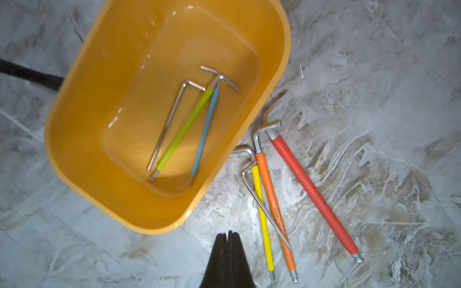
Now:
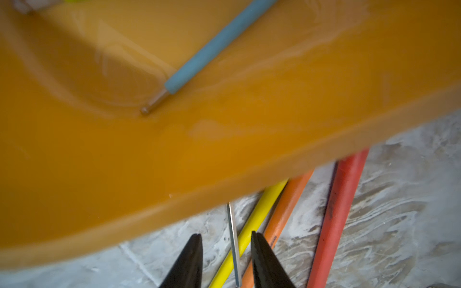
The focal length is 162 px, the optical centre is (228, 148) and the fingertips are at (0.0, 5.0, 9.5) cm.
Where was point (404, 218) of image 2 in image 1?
[363, 151]
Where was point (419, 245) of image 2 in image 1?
[405, 159]
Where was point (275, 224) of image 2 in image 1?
[271, 204]
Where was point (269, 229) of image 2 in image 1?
[270, 206]
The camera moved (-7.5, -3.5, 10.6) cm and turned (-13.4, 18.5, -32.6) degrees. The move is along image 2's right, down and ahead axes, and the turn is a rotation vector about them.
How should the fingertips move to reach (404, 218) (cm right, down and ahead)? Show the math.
In image 1: (363, 151)
Lens distortion: small
Corrected for the turn = (363, 151) rotated by (13.4, -18.5, 32.6) degrees = (283, 164)
Parallax in x = 283 - 404 = -121 px
Pixels from centre = 283 - 228 = 55 px
Depth = (focal length * move right - pixels from centre * move ahead) / parallax = (162 * (-7.5) - 55 * 10.6) / (-121) = (-1215 - 583) / (-121) = -1798 / (-121) = 14.9 cm
Right of the camera ~ 16.4 cm
Down from the camera ~ 6.0 cm
Offset = (right, down, depth) - fingertips = (16.4, 6.0, 14.9) - (0.0, 5.0, 9.5) = (16.4, 1.0, 5.4) cm
Would the fingertips close on that exact spot? no
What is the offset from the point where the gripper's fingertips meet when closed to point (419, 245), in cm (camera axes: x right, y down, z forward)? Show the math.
In image 1: (405, 159)
Lens distortion: small
Corrected for the turn = (405, 159) rotated by (13.4, -18.5, 32.6) degrees = (301, 183)
Parallax in x = 301 - 419 = -118 px
Pixels from centre = 301 - 228 = 73 px
Depth = (focal length * move right - pixels from centre * move ahead) / parallax = (162 * (-7.5) - 73 * 10.6) / (-118) = (-1215 - 773.8) / (-118) = -1988.8 / (-118) = 16.9 cm
Right of the camera ~ 20.1 cm
Down from the camera ~ 9.4 cm
Offset = (right, down, depth) - fingertips = (20.1, 9.4, 16.9) - (0.0, 5.0, 9.5) = (20.1, 4.4, 7.4) cm
Would the fingertips close on that exact spot? no
